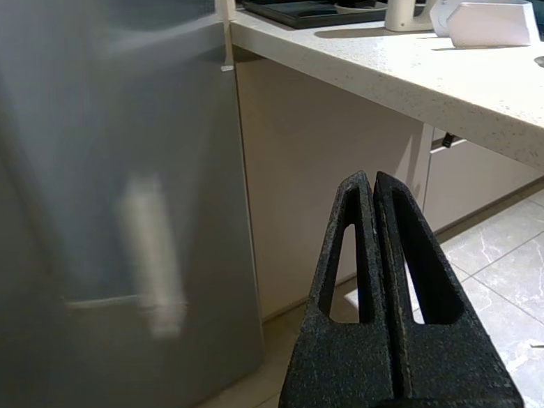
**Question:** Depth estimate for the tray near <304, 12>, please. Measure in m.
**Answer:** 0.837 meters

**Question:** how far away is point <91, 141> from the camera in this shot
Measure in m.
**Answer:** 0.722 meters

**Question:** Find the real distance, not the image one, between the tray near <304, 12> and point <122, 121>. Measure in m.
**Answer:** 0.379 meters

**Question:** Let me know the depth of point <74, 54>. Measure in m.
**Answer:** 0.660 meters

**Question:** Along the viewing direction, how far away is point <42, 361>? Measure in m.
**Answer:** 0.846 meters

**Question:** between point <239, 319> and point <122, 121> which is further from camera
**Answer:** Point <239, 319>

**Question:** What's the z-distance of point <489, 204> from the camera? Measure in m.
**Answer:** 1.631 meters

**Question:** How far is point <236, 372> from me, looking through this camera? Measure in m.
**Answer:** 1.141 meters

